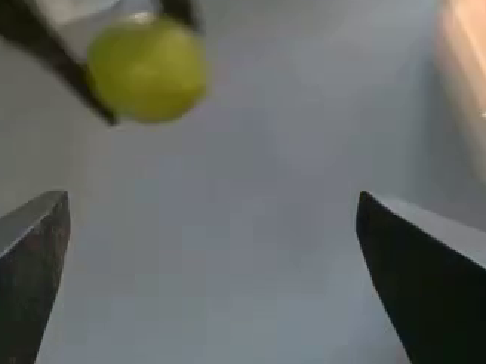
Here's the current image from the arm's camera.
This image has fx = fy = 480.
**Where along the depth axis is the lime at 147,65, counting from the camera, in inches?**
7.7

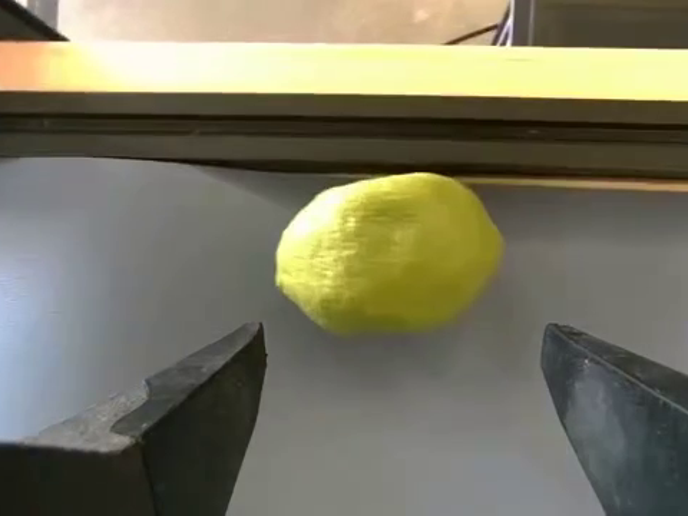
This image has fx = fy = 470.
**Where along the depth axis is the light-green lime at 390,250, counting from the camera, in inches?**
4.4

